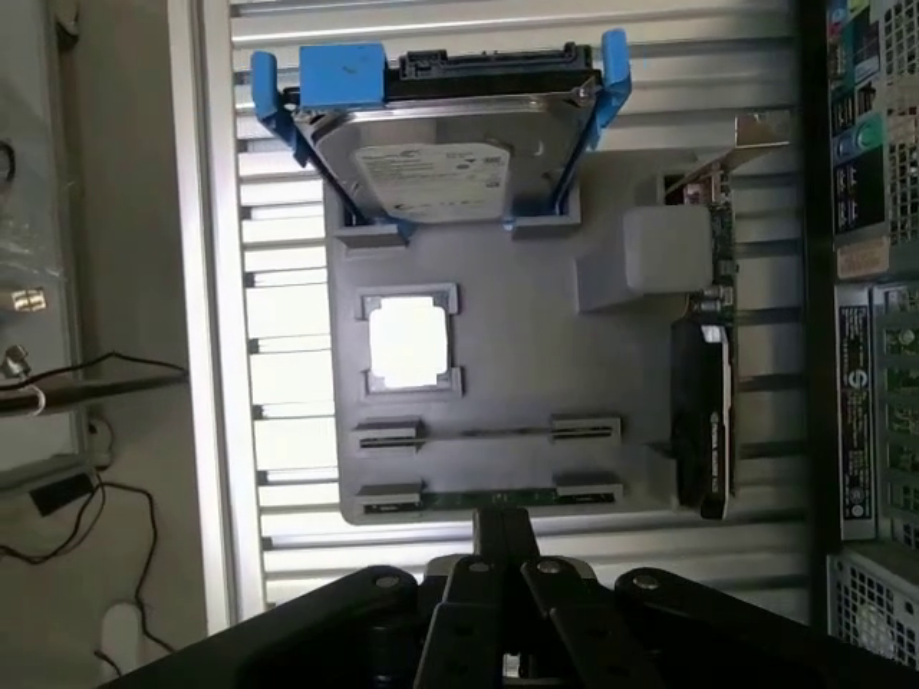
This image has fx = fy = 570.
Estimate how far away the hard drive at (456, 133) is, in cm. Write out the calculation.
Real size ≈ 11.1 cm
Edges: (288, 142), (606, 125)
Size in pixels = sqrt((606 - 288)^2 + (142 - 125)^2) = 318 px
Distance = focal length * real size / size in pixels = 570 * 11.1 / 318 = 19.9 cm
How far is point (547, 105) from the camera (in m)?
0.181
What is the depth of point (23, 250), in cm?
107.5
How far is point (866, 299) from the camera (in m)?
0.309
